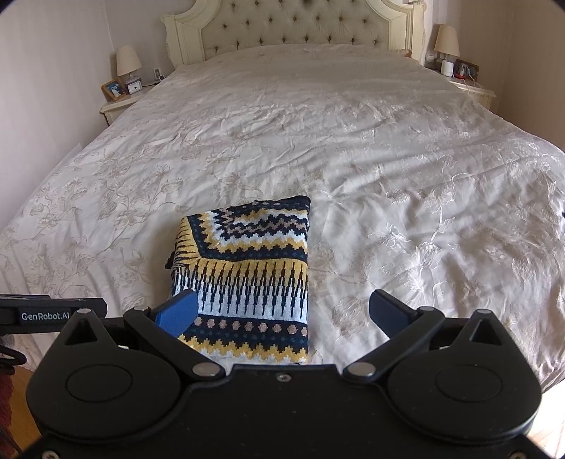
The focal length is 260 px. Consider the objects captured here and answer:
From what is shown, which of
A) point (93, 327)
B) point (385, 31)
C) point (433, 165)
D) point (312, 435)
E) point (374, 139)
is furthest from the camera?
point (385, 31)

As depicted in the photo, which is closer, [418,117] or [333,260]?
[333,260]

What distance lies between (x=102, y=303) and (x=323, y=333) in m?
0.26

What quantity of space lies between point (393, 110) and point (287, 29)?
3.740ft

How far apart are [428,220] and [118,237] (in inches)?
23.67

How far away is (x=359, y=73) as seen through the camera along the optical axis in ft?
3.50

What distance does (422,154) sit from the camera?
54.3cm

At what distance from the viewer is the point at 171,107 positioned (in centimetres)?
94.8

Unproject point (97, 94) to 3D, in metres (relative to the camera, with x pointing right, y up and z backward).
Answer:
(-1.403, 1.014, -1.382)

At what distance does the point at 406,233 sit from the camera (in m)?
0.42

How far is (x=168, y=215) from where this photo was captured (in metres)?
0.49

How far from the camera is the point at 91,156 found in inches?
27.33

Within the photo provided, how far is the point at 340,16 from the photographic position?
126.4cm

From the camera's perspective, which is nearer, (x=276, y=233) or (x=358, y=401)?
(x=358, y=401)

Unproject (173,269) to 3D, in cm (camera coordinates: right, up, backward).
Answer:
(-14.9, -5.2, -32.4)

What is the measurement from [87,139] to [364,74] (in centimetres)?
180.6

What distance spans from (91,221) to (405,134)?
2.754ft

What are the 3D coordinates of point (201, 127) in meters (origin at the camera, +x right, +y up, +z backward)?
(-0.265, 0.323, -0.753)

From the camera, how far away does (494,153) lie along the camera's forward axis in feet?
1.51

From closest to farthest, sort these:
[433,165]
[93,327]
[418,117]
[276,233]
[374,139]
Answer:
[93,327], [276,233], [433,165], [374,139], [418,117]

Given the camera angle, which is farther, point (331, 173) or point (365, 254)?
point (331, 173)

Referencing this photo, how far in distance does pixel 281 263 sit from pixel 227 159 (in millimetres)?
368

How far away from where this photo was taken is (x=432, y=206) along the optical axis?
445 millimetres
